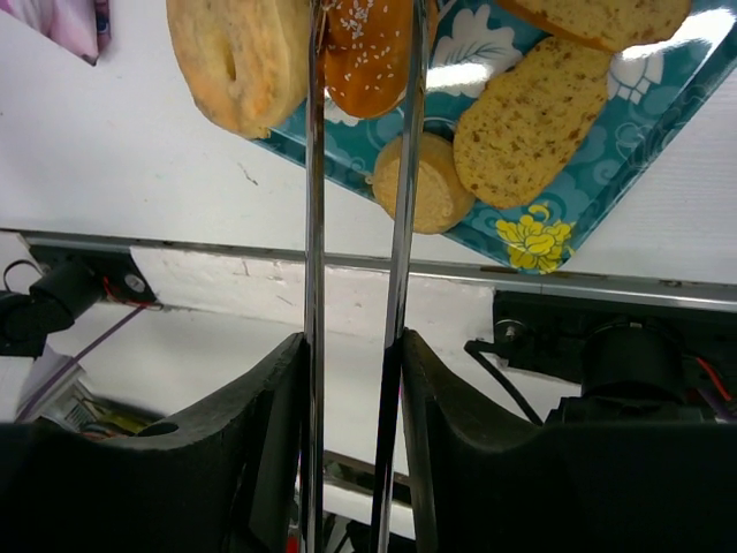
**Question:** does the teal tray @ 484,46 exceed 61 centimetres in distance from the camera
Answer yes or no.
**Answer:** no

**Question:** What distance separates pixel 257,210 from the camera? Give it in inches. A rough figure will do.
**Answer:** 16

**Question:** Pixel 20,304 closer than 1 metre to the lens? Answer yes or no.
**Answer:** yes

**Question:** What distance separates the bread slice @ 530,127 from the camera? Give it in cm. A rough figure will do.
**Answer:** 24

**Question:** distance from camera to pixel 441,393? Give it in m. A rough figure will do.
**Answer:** 0.09

